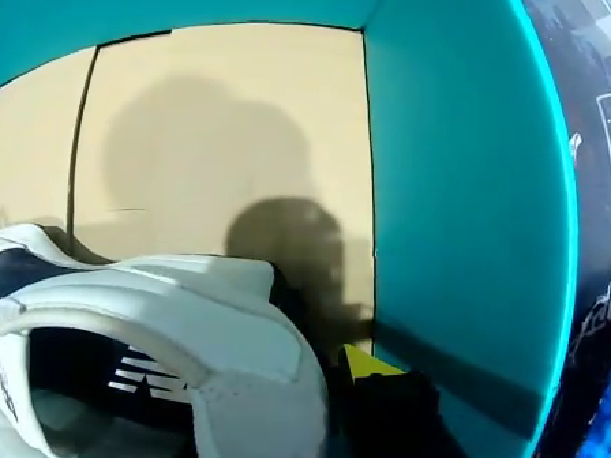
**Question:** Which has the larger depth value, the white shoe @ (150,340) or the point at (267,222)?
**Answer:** the point at (267,222)

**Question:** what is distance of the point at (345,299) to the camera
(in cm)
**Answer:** 18.0cm

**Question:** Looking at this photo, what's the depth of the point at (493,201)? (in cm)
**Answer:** 8.3cm

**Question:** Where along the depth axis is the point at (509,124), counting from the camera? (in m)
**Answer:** 0.071m

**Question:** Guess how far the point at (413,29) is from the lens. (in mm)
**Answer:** 118mm

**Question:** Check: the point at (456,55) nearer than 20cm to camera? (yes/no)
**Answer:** yes

